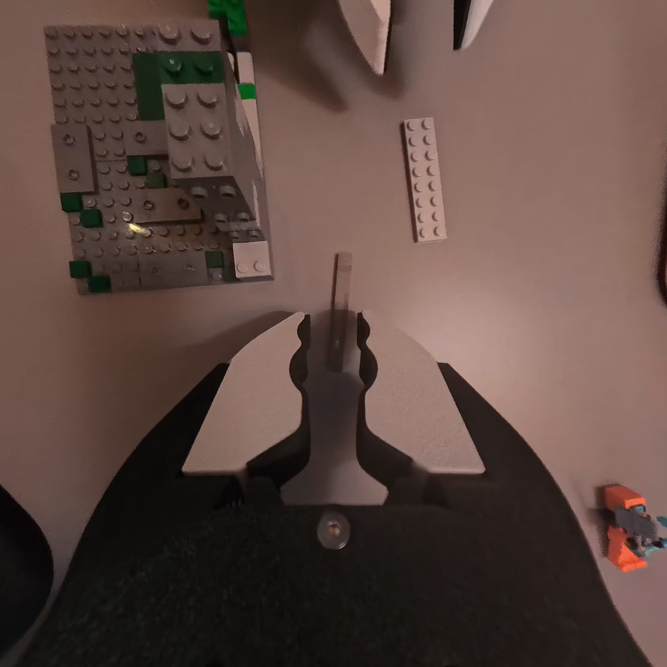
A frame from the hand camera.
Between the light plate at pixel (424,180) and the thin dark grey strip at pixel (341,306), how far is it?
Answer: The distance of the thin dark grey strip at pixel (341,306) from the light plate at pixel (424,180) is about 82 millimetres.
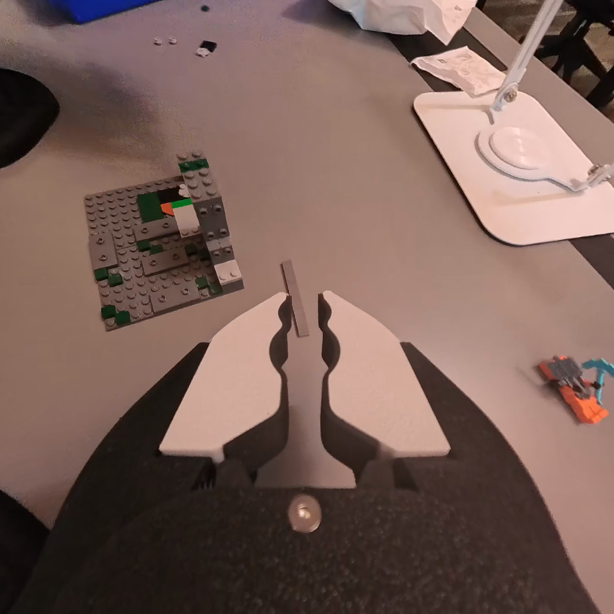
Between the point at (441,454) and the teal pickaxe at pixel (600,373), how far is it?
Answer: The distance of the teal pickaxe at pixel (600,373) from the point at (441,454) is about 205 millimetres.
